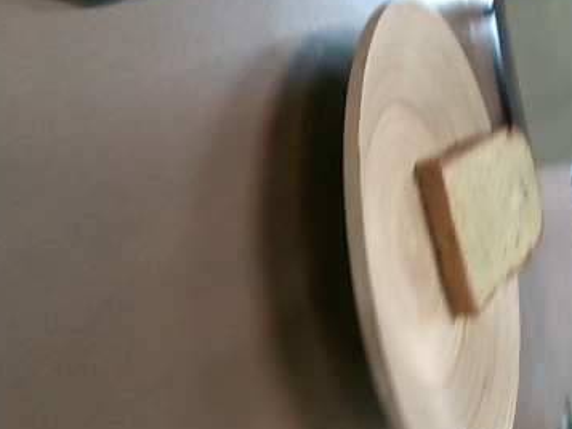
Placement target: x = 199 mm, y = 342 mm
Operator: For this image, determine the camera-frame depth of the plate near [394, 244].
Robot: 0.375 m.
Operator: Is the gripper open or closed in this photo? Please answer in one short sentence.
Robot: The gripper's state cannot be determined, as no fingers or jaws are clearly visible.
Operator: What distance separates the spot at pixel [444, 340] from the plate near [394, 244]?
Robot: 0.101 m.
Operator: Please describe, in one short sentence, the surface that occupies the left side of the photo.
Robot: It is a plain, brownish-grey surface with a dark shadow across it.
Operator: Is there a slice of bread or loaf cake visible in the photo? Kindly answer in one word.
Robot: Yes
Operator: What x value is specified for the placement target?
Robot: 199 mm
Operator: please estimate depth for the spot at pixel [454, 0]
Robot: 0.647 m.
